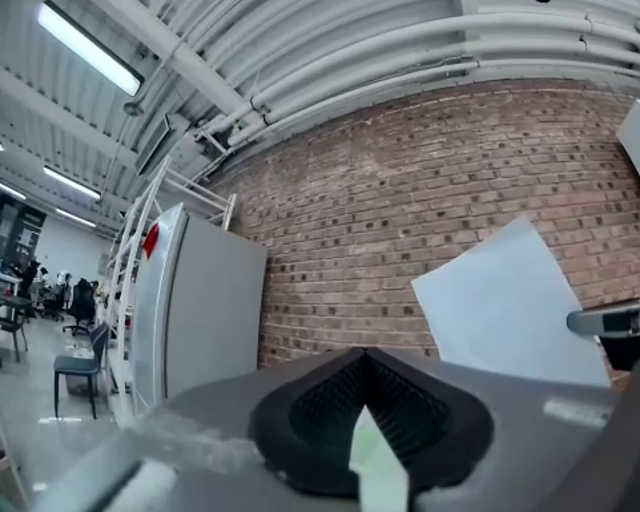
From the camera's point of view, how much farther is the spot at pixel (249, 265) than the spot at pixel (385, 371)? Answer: Approx. 38.9 inches
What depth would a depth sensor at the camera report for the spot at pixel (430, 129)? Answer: Approx. 34.4 inches
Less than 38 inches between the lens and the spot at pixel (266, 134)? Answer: No
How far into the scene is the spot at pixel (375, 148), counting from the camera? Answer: Approx. 41.0 inches
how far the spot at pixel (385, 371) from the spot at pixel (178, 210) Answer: Approx. 37.8 inches
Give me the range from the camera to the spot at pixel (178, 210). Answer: Approx. 30.4 inches
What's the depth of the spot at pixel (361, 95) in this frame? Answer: Approx. 41.8 inches
